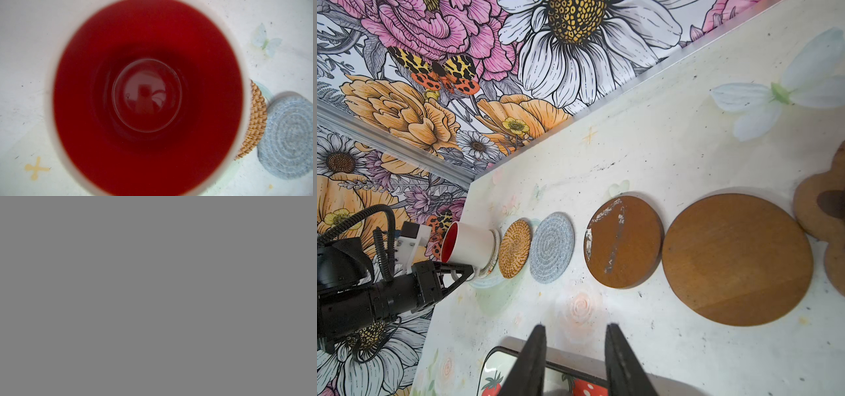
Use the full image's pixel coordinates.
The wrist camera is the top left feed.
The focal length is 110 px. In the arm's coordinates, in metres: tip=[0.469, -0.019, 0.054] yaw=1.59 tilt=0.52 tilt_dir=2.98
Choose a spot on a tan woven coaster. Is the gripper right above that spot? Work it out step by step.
Tan woven coaster: pixel (253, 127)
Going straight down, the gripper lands at: (147, 140)
Offset right in the image: about 0.138 m
Offset up in the image: about 0.013 m
Image right, in the arm's axes = (cos(yaw), sin(yaw)) = (cos(1.59), sin(1.59)) = (-0.019, 1.000)
Image up, in the arm's axes = (-sin(yaw), cos(yaw)) = (-1.000, -0.019)
Move = offset right * image right + offset up * image up = 0.138 * (-0.019, 1.000) + 0.013 * (-1.000, -0.019) = (-0.016, 0.138) m
Goal = tip + move = (0.469, -0.019) + (-0.016, 0.138) = (0.453, 0.119) m
Length of the move = sqrt((-0.016)^2 + 0.138^2) = 0.139 m
Lined up (within 0.02 m)? 0.139 >= 0.02, so no
